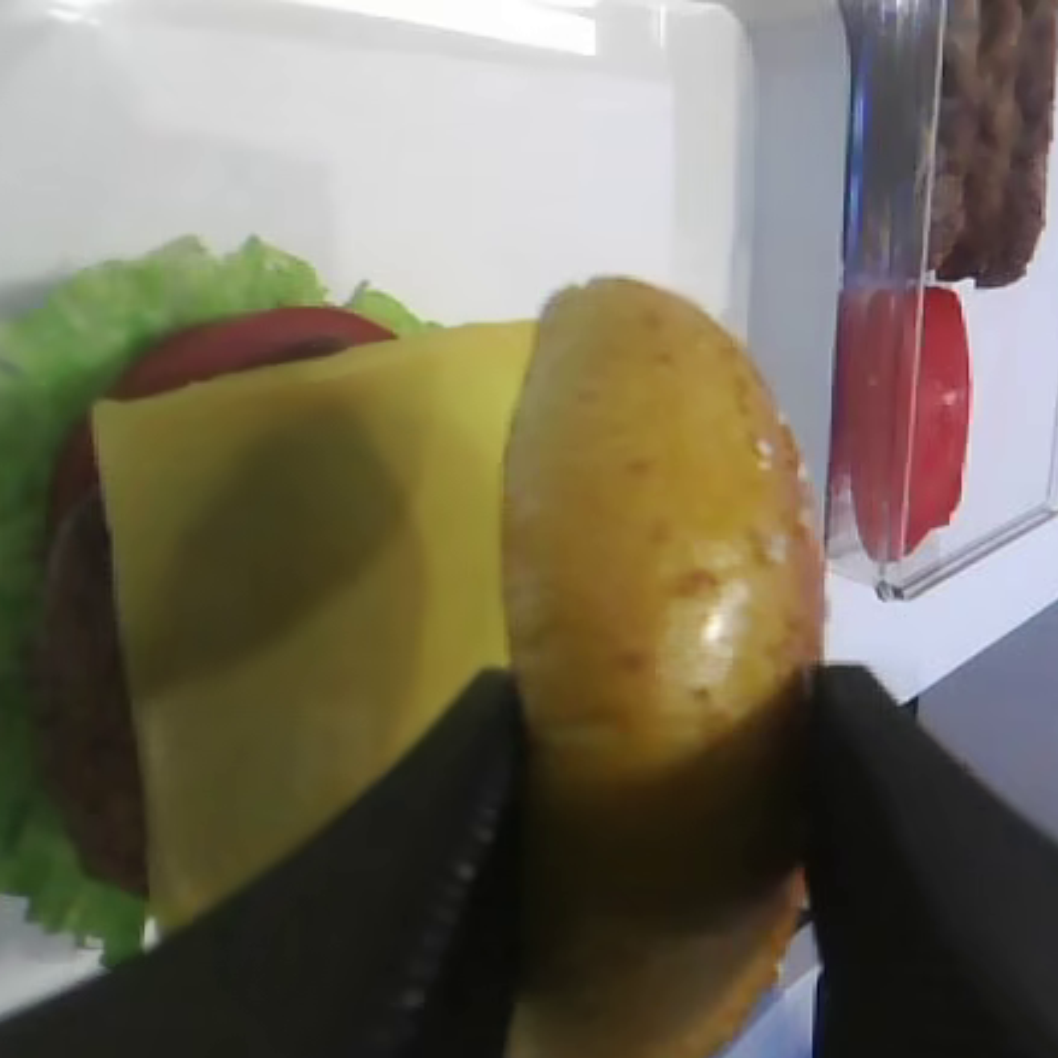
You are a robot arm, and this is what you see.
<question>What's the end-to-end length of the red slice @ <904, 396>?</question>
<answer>0.075 meters end to end.</answer>
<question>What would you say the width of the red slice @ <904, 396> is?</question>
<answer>0.039 meters</answer>
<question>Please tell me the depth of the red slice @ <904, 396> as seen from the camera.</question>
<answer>Estimated at 0.322 meters.</answer>
